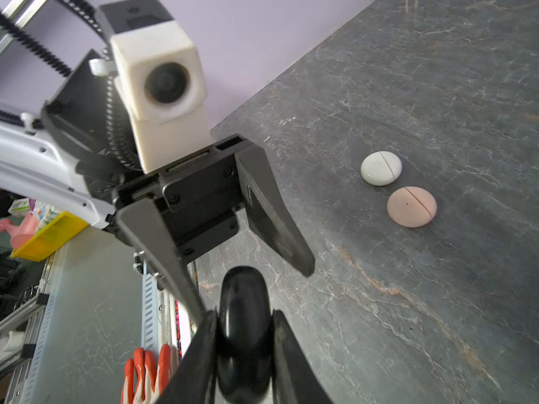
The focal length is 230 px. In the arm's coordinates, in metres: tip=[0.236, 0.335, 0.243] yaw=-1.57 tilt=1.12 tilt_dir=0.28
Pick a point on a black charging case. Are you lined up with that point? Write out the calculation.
Black charging case: at (243, 304)
Going straight down, the gripper lands at: (240, 323)
Error right in the image ≈ 0.009 m
Error up in the image ≈ 0.005 m
Image right, in the arm's axes = (cos(yaw), sin(yaw)) = (cos(-1.57), sin(-1.57)) = (0.001, -1.000)
Image up, in the arm's axes = (-sin(yaw), cos(yaw)) = (1.000, 0.001)
Move = error right · image right + error up · image up = 0.009 · (0.001, -1.000) + 0.005 · (1.000, 0.001) = (0.005, -0.009) m
Target = tip + move = (0.236, 0.335) + (0.005, -0.009) = (0.241, 0.326) m
Distance to move = √(0.005² + (-0.009)²) = 0.010 m
Lined up (within 0.02 m)? 0.010 < 0.02, so yes
